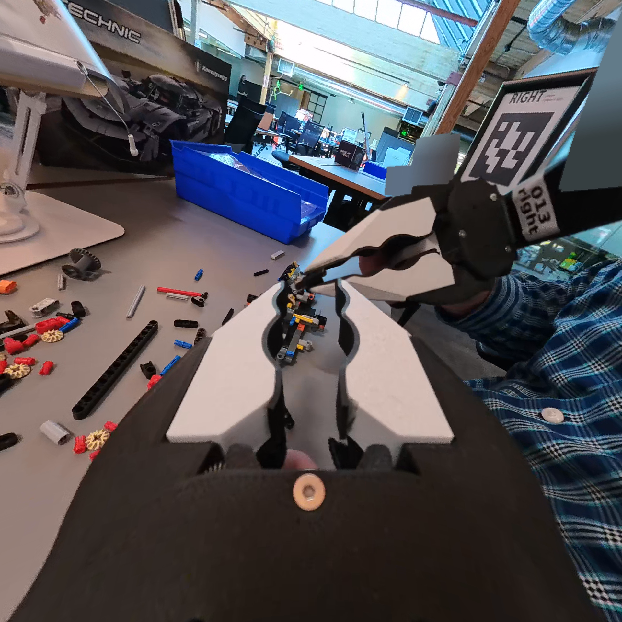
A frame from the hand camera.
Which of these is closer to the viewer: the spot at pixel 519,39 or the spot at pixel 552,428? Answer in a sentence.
Of the spot at pixel 519,39 and the spot at pixel 552,428, nearest the camera position is the spot at pixel 552,428.
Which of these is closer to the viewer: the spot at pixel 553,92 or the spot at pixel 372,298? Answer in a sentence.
Of the spot at pixel 553,92 and the spot at pixel 372,298, nearest the camera position is the spot at pixel 372,298.
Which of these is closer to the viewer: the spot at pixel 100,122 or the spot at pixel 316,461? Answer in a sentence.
Of the spot at pixel 100,122 and the spot at pixel 316,461, nearest the camera position is the spot at pixel 316,461.
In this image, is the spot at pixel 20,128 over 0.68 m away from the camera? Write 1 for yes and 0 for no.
0
